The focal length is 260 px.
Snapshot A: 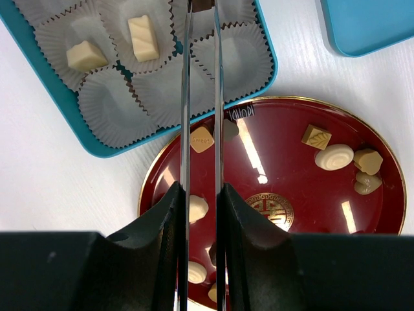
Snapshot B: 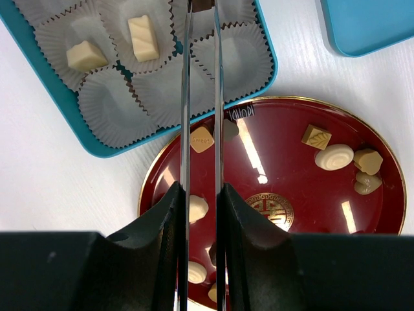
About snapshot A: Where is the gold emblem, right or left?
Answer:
right
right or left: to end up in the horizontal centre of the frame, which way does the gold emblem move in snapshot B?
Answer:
left
